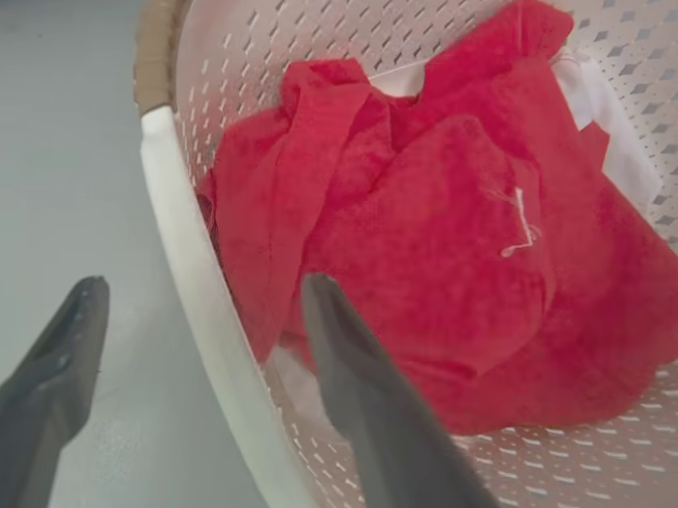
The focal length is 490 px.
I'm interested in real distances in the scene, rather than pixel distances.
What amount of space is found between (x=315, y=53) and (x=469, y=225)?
0.367ft

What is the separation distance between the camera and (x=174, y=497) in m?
0.27

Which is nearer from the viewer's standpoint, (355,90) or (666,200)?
(355,90)

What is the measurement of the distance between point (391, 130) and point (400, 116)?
2.0 centimetres

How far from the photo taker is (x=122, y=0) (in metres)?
0.30

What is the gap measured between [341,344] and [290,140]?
165 mm

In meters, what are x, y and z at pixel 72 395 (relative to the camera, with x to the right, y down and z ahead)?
(-0.043, 0.024, 0.073)

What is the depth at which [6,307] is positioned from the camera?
25.9cm

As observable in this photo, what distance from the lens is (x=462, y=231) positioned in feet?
0.77

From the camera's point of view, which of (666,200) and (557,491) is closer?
(557,491)

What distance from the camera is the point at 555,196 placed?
273 mm

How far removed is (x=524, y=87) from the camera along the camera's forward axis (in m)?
0.29

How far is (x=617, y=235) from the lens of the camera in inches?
10.97

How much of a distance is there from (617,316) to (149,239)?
0.823ft

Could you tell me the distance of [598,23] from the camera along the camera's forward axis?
32.7 cm

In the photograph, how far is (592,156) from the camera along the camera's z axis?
31.9 centimetres

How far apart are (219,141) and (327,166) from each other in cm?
5.2

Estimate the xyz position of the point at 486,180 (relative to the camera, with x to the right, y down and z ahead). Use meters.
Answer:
(0.064, -0.033, 0.242)

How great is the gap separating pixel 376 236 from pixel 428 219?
0.02 m

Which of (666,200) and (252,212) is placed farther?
(666,200)

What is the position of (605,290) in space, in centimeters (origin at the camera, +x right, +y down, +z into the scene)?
(12.9, 1.8, 27.7)
